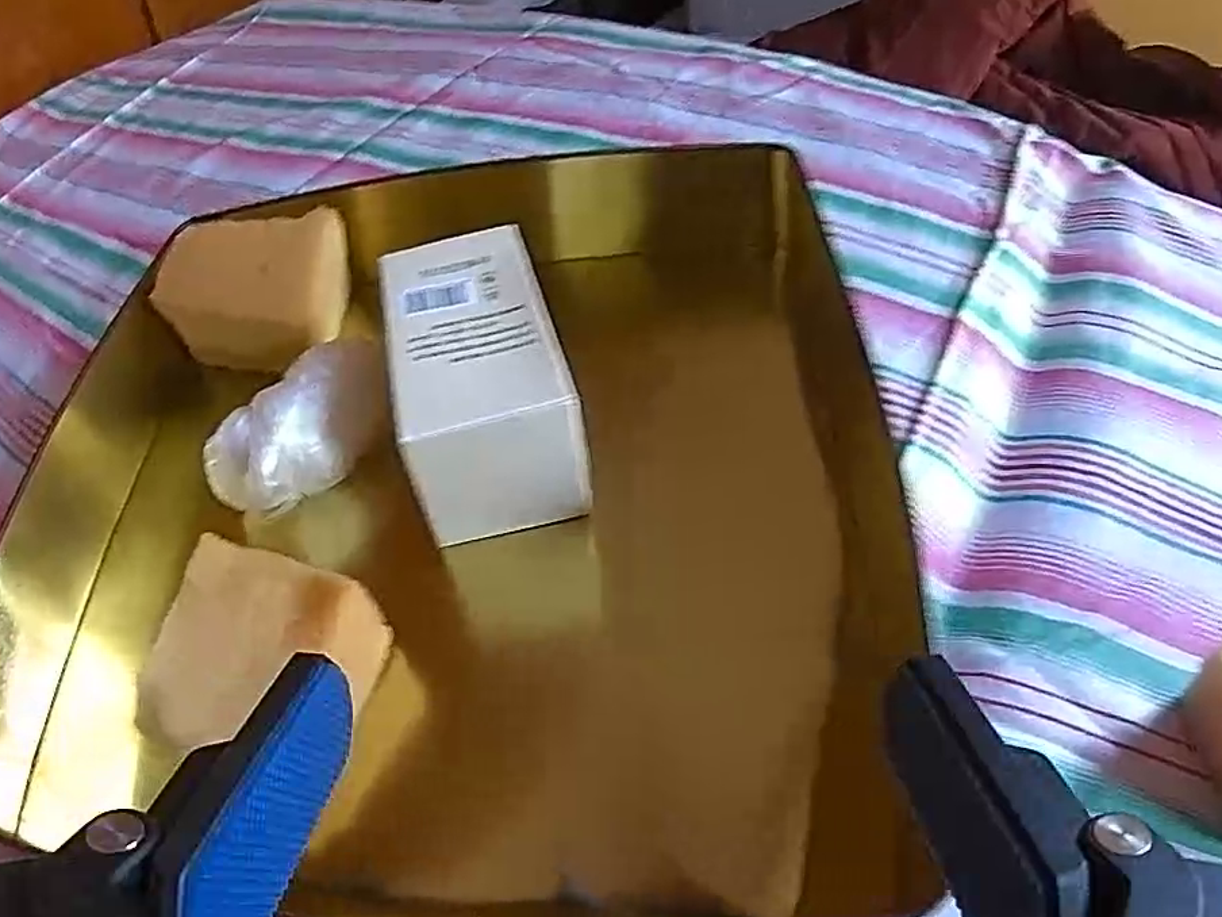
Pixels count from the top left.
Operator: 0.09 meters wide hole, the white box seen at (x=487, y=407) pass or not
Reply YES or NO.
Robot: YES.
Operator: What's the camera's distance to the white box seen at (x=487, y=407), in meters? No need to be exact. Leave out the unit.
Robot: 0.23
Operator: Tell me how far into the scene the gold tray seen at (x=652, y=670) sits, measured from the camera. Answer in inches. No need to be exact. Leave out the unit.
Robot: 9
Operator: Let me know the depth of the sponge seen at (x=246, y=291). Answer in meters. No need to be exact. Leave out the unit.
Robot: 0.30
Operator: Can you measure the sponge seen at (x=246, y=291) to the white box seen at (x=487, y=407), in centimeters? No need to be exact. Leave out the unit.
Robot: 14
